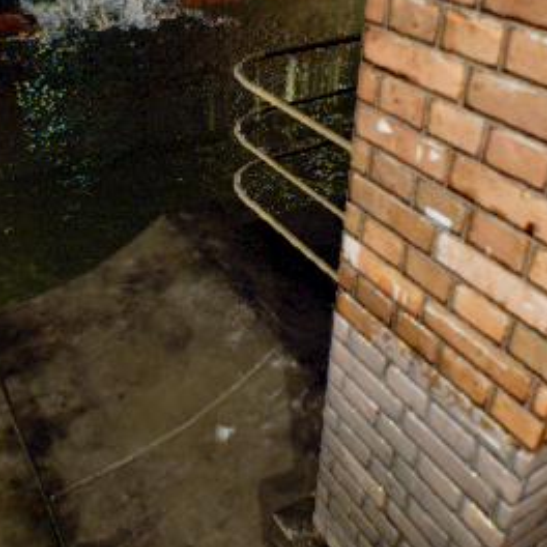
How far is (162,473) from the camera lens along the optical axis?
3.21m

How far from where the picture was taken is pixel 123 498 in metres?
3.13

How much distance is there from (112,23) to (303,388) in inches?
480

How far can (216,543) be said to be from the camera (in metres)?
2.95

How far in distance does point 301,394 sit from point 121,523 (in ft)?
3.25

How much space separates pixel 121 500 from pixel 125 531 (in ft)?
0.50

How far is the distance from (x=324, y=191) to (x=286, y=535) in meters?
13.3

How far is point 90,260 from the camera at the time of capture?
6469 mm

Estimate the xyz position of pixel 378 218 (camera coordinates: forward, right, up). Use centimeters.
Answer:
(166, 25, 14)

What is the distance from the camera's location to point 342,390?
208cm

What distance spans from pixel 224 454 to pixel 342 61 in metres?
15.5

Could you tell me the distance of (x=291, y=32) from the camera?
15.8 m

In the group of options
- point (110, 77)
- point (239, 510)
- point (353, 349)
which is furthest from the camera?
point (110, 77)

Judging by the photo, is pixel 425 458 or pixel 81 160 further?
pixel 81 160

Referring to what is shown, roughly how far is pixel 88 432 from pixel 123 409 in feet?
0.68

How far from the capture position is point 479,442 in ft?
5.31

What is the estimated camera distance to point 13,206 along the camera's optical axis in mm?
13599

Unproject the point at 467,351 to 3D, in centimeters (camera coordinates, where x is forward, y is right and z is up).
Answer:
(155, 43, -16)

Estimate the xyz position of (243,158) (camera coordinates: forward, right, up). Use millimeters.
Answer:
(15958, -777, 2870)

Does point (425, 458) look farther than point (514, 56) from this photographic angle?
Yes

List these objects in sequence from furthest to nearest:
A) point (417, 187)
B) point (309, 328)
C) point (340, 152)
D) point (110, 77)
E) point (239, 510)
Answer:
point (340, 152), point (110, 77), point (309, 328), point (239, 510), point (417, 187)

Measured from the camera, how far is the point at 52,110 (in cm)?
1348

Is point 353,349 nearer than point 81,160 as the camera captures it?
Yes
